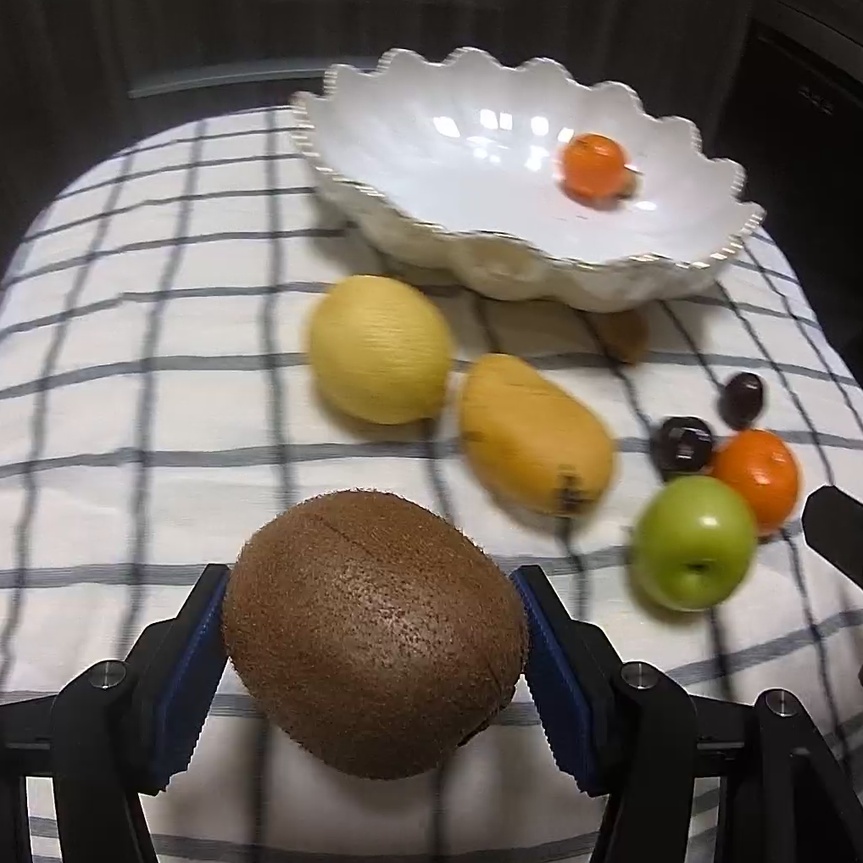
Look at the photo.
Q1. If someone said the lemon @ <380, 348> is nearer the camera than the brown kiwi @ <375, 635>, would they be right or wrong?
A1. wrong

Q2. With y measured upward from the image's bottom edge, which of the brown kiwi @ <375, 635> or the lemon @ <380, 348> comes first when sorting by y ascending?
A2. the brown kiwi

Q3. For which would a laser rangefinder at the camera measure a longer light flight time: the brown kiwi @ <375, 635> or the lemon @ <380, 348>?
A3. the lemon

